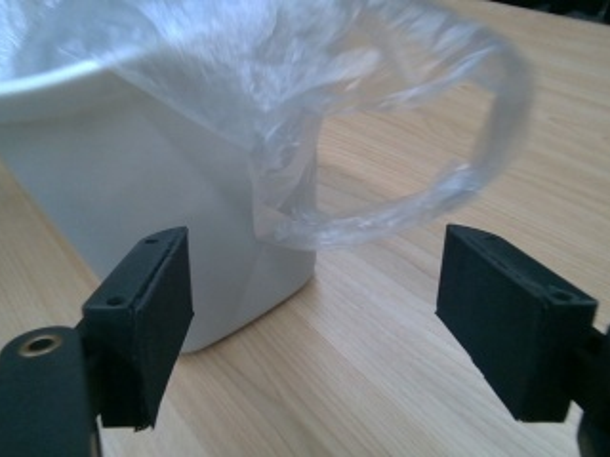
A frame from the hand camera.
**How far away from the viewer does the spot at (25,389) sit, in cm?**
5.3

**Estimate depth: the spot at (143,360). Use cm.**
6.9

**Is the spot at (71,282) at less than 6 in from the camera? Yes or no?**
No.

